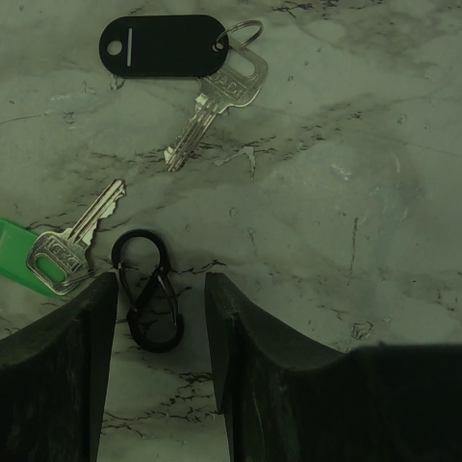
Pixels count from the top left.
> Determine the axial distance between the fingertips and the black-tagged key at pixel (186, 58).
about 6 cm
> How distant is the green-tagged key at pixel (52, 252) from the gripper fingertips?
about 5 cm
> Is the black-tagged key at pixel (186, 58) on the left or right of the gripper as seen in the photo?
right
